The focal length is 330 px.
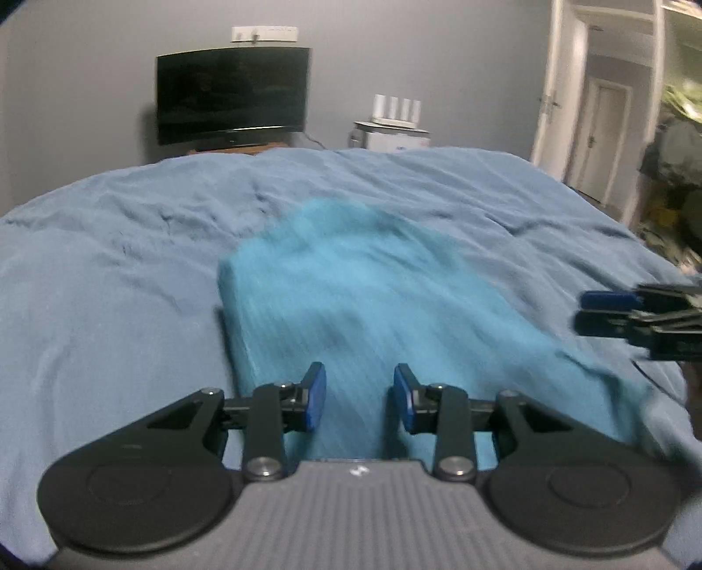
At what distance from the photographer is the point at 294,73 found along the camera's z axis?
1414mm

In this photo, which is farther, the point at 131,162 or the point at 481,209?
the point at 131,162

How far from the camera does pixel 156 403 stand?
0.229 metres

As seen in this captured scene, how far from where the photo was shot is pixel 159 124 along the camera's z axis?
52.38 inches

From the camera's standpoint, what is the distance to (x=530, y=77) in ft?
6.179

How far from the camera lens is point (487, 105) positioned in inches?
77.12

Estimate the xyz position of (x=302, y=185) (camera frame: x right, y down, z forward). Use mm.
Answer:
(-110, -223, 646)

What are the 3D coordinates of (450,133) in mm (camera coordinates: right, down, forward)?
(648, -1108, 2014)

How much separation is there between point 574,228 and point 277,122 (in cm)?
149.3

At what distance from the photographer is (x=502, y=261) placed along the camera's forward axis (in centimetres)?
46.2

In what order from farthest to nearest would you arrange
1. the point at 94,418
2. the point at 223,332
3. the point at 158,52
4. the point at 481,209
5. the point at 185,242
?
1. the point at 158,52
2. the point at 481,209
3. the point at 185,242
4. the point at 223,332
5. the point at 94,418

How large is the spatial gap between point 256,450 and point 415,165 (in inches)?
35.06

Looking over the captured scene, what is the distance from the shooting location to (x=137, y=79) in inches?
48.20

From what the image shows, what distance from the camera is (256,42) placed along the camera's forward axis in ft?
4.474

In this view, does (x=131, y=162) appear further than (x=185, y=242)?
Yes

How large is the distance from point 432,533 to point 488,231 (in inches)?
22.38

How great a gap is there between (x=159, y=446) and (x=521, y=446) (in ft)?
0.277

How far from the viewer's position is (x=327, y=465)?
65 mm

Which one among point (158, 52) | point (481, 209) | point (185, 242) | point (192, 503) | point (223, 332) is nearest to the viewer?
point (192, 503)

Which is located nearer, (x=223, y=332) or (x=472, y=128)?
(x=223, y=332)

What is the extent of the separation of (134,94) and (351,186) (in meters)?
1.611

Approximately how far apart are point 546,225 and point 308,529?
789 mm

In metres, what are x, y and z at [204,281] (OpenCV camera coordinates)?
(-0.185, -0.015, 0.374)
